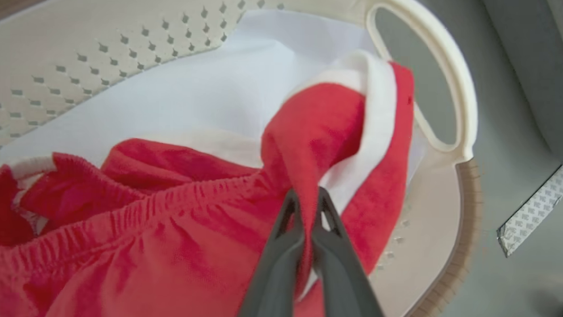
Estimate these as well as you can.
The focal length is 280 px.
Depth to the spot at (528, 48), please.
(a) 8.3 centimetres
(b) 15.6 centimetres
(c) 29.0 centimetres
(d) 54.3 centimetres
c
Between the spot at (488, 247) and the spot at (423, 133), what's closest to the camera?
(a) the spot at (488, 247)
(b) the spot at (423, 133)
b
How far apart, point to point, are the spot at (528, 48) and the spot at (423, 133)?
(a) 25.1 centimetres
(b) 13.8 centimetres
a
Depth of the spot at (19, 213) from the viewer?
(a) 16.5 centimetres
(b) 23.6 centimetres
a
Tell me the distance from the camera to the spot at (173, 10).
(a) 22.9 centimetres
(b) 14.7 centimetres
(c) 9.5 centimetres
b
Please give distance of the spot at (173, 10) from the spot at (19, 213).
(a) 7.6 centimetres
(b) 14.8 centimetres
b
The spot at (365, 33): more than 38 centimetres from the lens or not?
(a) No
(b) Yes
a
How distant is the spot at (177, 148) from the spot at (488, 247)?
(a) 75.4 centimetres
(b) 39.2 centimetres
b
